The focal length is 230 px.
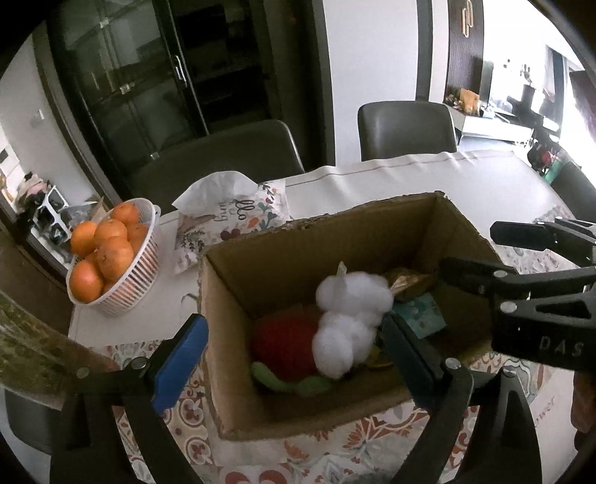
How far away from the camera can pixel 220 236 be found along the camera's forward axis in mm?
330

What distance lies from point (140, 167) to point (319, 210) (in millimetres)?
1381

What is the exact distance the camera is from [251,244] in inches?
7.12

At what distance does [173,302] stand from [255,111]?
1.307 m

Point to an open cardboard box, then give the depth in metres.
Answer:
(231,309), 0.207 metres

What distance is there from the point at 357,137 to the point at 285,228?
1.380 meters

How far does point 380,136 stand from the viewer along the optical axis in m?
0.498

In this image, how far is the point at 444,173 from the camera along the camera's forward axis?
17.28 inches

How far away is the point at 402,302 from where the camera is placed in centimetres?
23.7

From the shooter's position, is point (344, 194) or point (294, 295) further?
point (344, 194)

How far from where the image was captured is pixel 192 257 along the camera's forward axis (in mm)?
332

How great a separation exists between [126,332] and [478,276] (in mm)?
457

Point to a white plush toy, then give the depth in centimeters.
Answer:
[350, 320], 18.3 centimeters

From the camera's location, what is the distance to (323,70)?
0.910 m

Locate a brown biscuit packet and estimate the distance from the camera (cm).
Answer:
(408, 283), 22.4 cm

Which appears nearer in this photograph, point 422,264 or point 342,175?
point 422,264

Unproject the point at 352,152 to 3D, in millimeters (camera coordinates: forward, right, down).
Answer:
(1368, 375, -664)

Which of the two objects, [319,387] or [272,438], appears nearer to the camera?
[272,438]

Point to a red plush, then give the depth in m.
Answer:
(287, 346), 0.197 m

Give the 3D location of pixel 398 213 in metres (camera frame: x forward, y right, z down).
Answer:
(0.191, 0.093, -0.036)

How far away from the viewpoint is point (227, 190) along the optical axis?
33.2 cm

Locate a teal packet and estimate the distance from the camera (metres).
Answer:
(421, 317), 0.228 metres

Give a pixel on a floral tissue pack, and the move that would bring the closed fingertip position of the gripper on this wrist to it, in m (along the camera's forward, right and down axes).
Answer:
(238,220), offset (0.202, -0.084, -0.084)
